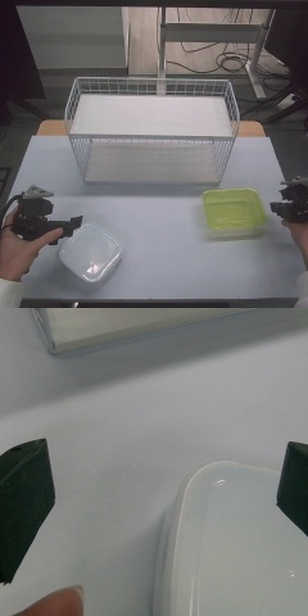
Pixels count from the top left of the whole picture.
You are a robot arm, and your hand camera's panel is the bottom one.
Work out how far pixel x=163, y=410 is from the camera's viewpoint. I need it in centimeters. ~24.1 cm
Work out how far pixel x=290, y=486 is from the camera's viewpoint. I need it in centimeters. ~9.7 cm
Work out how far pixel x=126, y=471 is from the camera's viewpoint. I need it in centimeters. ~21.4 cm
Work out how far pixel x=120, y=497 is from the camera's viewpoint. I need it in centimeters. ~20.5 cm
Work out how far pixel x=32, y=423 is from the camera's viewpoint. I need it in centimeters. ~21.5 cm
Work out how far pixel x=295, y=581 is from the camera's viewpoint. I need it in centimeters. ~20.5 cm
